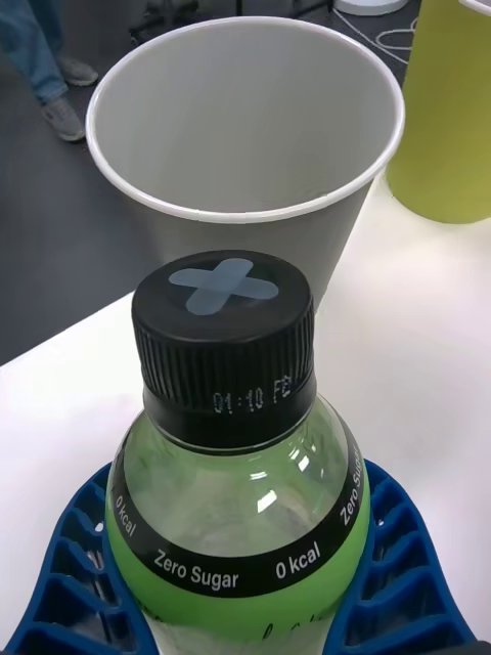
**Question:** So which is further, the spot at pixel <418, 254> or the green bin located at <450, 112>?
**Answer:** the spot at pixel <418, 254>

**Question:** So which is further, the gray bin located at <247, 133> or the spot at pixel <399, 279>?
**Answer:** the spot at pixel <399, 279>

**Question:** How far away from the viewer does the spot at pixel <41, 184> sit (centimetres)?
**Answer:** 157.7cm

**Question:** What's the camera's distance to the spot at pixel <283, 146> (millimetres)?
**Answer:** 391mm

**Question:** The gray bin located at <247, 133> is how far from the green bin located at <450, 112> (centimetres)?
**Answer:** 19.6cm

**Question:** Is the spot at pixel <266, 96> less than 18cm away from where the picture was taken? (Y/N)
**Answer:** N

